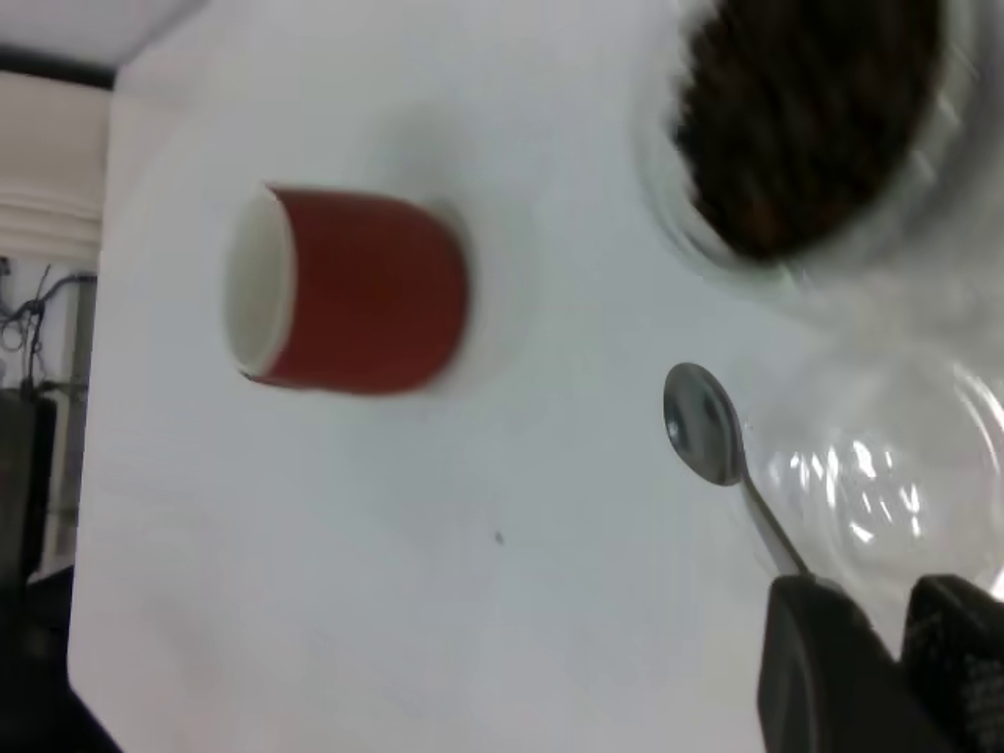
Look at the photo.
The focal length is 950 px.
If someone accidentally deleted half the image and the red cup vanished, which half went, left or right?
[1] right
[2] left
2
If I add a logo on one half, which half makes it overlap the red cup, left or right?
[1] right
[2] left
2
